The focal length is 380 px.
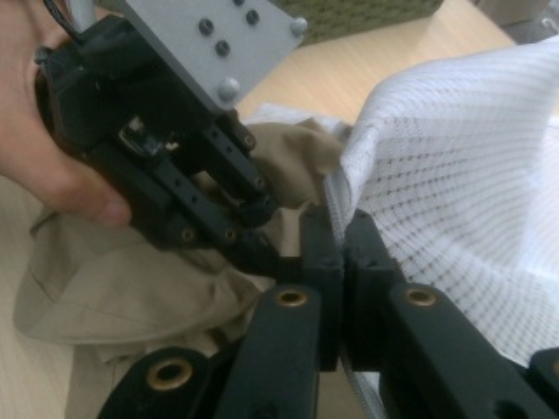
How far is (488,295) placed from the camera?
21.6 cm

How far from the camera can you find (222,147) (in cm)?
19.2

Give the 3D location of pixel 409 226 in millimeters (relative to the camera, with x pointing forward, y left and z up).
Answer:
(191, -67, -8)

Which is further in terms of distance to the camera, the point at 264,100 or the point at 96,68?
the point at 264,100

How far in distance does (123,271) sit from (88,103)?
0.350 feet

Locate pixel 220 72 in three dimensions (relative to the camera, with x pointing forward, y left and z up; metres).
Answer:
(0.117, 0.018, 0.042)

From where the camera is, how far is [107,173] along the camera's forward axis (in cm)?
15.5

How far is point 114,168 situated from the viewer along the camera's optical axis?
15.2 cm

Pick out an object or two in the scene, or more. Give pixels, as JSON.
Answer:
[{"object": "bag", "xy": [484, 175]}]

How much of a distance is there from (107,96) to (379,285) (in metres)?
0.124

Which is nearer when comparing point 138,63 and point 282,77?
point 138,63

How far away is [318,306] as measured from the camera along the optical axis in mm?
67

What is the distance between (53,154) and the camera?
15.1 centimetres

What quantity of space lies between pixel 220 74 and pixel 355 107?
0.246 meters

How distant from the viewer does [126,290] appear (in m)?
0.213

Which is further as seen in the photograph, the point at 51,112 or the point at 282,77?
the point at 282,77

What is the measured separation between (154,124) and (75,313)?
0.395 ft

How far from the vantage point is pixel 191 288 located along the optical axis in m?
0.217
